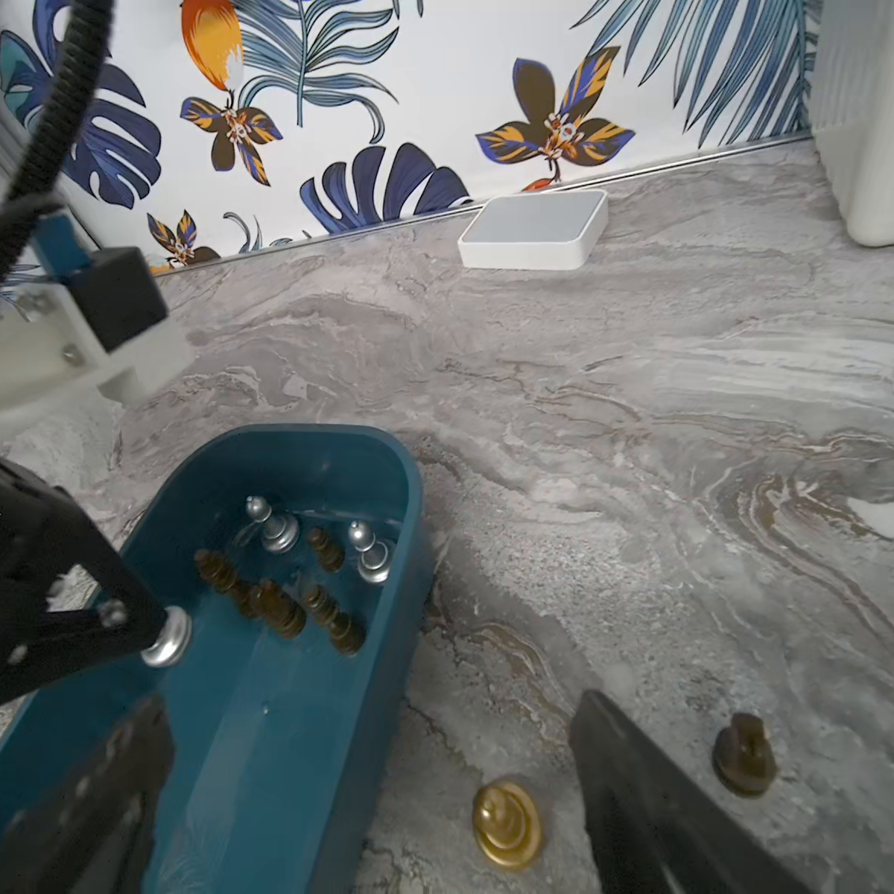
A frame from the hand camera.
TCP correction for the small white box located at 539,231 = right by 0.126 meters, up by 0.047 meters
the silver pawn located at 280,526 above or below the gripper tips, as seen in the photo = above
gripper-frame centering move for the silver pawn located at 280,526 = left by 0.061 meters, down by 0.096 meters
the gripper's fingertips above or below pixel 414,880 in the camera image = above
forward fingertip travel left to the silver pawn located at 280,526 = 0.191 meters
